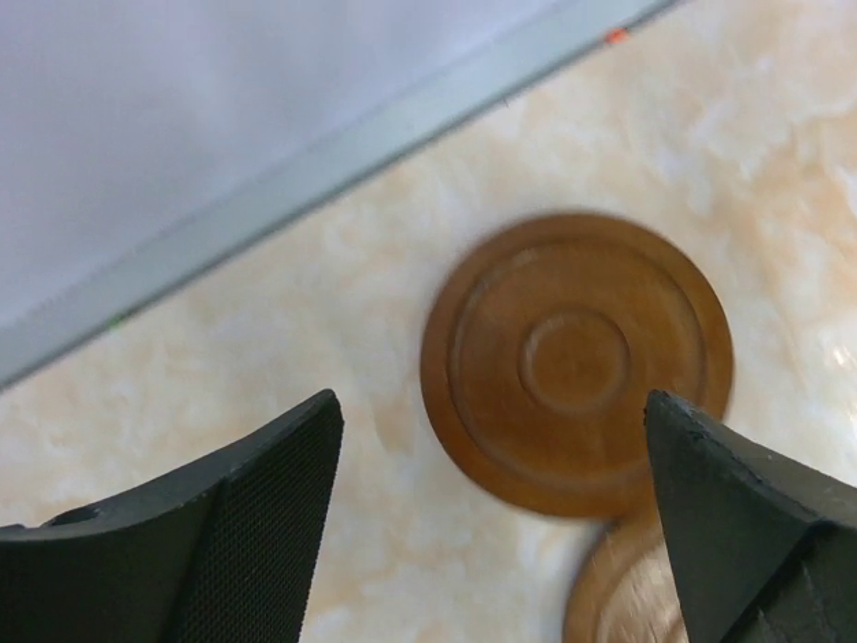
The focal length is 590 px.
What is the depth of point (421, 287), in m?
0.226
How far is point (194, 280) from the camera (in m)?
0.238
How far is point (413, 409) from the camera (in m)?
0.221
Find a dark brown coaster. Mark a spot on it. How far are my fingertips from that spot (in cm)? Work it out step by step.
Where the fingertips would meet: at (492, 406), depth ≈ 14.9 cm
Dark brown coaster: at (577, 321), depth ≈ 21.2 cm
Ahead = object depth - fingertip depth = 21.2 - 14.9 = 6.3 cm
Right of the fingertips ≈ 3.1 cm
Down from the fingertips ≈ -2.2 cm
Distance = √(ahead² + right² + down²) = √(6.3² + 3.1² + (-2.2)²) = 7.4 cm
